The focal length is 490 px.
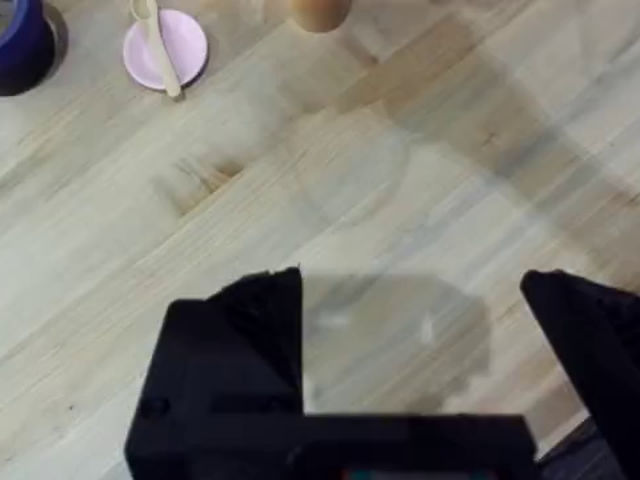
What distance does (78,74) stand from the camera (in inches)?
18.09

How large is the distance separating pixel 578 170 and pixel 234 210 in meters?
0.316

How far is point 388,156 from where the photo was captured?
1.483ft

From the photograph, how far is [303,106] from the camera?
458mm

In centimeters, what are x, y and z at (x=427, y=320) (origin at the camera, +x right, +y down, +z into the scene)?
(9.5, 7.1, 43.2)

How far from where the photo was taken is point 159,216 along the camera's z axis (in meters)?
0.441

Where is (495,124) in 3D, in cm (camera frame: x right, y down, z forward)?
(16.2, -10.7, 45.8)

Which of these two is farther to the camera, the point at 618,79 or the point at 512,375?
the point at 618,79

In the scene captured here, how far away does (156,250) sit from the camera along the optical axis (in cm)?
43.7

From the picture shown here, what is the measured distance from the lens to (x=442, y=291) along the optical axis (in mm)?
436

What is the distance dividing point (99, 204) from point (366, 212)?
0.807 feet

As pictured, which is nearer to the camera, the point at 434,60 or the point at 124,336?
the point at 124,336

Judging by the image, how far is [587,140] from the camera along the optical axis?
45.6 centimetres

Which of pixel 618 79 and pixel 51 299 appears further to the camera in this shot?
pixel 618 79

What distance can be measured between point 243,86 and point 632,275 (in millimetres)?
393

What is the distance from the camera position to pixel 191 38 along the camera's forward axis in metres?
0.456

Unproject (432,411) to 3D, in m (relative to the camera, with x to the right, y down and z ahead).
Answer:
(0.097, 0.148, 0.422)

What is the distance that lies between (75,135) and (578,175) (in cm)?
46.7

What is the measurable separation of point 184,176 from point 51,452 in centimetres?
26.8

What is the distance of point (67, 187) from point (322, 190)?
0.776 feet

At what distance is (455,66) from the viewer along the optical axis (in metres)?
0.465
